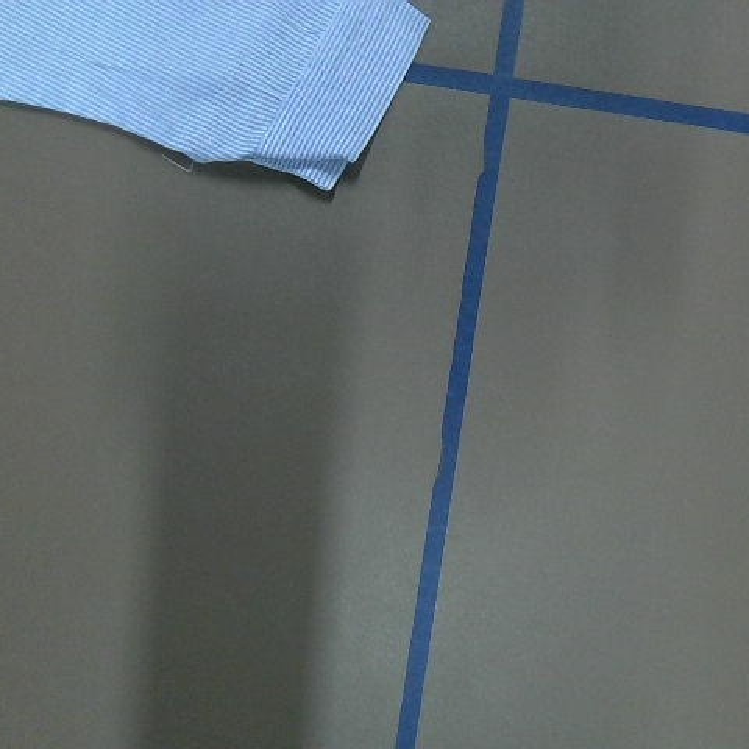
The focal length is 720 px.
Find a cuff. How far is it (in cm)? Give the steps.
Position in the image: (328, 117)
Edges: (307, 67), (384, 113)
Size in the image = sqrt((384 - 307)^2 + (113 - 67)^2) = 90 px
Real size: about 4.3 cm
Distance = focal length * real size / size in the image = 720 * 4.3 / 90 = 34.4 cm
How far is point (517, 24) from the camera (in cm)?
36.2
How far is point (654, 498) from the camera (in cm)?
37.3
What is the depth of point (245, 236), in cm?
36.3
